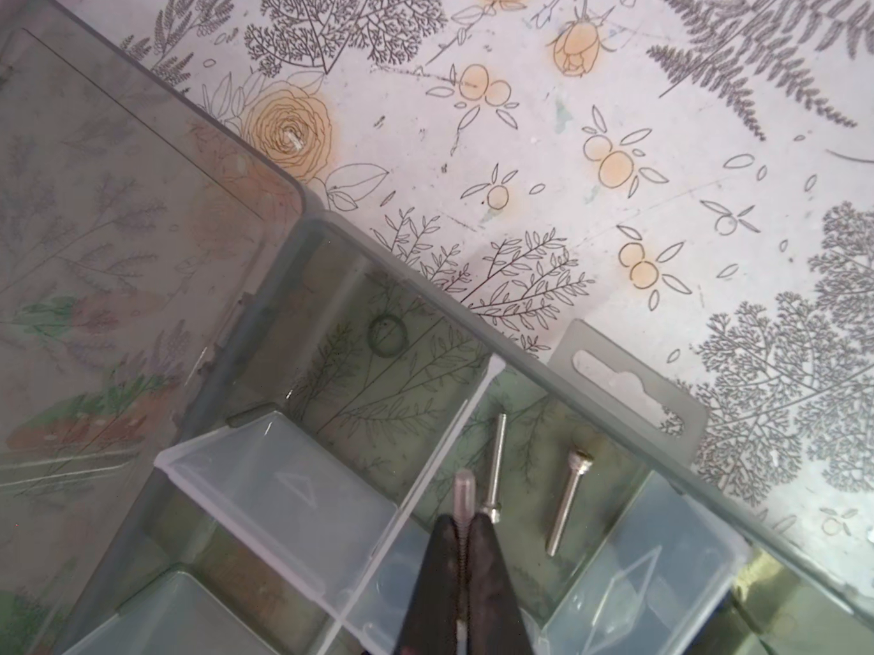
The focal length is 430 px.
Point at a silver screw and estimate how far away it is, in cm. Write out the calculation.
Location: (578, 459)
Endpoints: (546, 544), (583, 452)
Size in the image = √((583 − 546)² + (544 − 452)²) = 99 px
True size ≈ 3.3 cm
Distance = focal length × true size / size in the image = 430 × 3.3 / 99 = 14.3 cm
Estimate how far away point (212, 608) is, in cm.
16.6
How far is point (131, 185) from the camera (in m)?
0.177
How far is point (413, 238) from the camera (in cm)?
16.0
